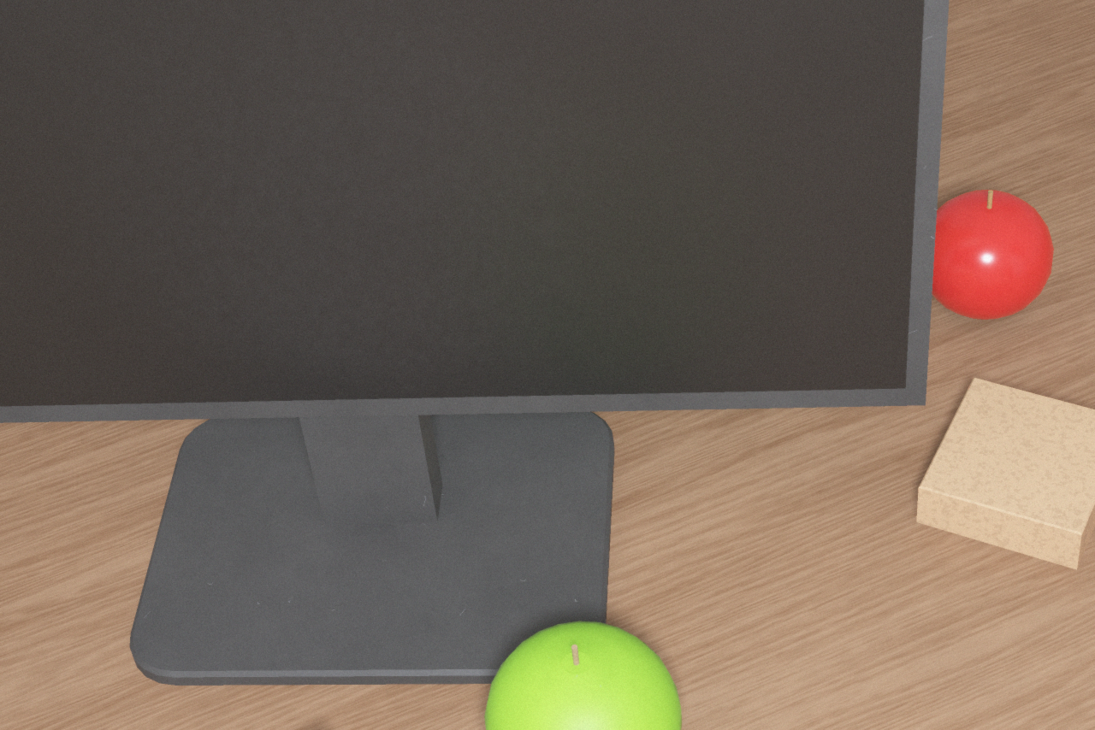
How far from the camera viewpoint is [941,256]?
1027 millimetres

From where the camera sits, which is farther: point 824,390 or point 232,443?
point 232,443

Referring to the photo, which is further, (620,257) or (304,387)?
(304,387)

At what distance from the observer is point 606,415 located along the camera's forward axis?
103.0 centimetres

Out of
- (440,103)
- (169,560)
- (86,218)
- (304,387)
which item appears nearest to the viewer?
(440,103)

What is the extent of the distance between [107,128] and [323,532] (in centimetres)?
25.0

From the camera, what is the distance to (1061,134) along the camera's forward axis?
116.5 centimetres

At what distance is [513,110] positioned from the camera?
0.79 meters

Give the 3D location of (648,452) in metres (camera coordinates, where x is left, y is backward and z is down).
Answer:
(-0.050, -1.008, 0.044)

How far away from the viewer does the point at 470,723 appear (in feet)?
2.94

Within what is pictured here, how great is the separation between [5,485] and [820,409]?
16.29 inches

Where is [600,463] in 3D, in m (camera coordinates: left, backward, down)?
(-0.026, -0.992, 0.048)

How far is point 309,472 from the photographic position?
3.296 ft

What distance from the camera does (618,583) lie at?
0.95m

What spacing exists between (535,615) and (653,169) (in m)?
0.23

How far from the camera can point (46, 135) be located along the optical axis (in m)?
0.81

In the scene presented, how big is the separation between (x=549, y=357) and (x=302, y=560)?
17.2cm
